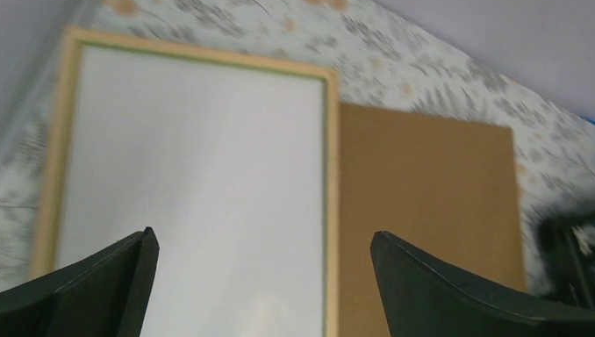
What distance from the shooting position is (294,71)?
1.629 feet

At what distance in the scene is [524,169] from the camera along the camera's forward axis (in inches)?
24.00

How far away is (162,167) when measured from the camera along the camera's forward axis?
43.1 cm

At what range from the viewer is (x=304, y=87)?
50.8 cm

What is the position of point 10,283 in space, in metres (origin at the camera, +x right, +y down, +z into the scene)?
(-0.295, 0.117, 0.357)

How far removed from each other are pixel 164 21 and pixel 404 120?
349mm

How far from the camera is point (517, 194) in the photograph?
0.59 m

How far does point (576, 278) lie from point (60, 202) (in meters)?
0.67

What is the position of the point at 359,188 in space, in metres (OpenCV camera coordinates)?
(0.081, 0.027, 0.508)

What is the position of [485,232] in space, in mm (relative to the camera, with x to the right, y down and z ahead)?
(271, 93, 560)

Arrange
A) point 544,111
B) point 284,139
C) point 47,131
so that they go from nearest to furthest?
point 47,131 < point 284,139 < point 544,111

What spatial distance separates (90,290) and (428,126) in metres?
0.54

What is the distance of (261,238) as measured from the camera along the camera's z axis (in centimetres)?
45.2

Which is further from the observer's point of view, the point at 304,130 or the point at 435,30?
the point at 435,30

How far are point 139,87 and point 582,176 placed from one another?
2.274 feet

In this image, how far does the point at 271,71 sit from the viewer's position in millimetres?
492

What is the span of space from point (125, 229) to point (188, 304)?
110 millimetres

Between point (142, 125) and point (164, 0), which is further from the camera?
point (164, 0)

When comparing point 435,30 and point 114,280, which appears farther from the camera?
point 435,30

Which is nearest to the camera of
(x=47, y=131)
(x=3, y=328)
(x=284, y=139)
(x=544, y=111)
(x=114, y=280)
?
(x=3, y=328)

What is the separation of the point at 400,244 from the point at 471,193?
0.49 m

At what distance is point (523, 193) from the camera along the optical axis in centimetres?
60.0

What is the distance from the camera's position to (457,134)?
22.83 inches
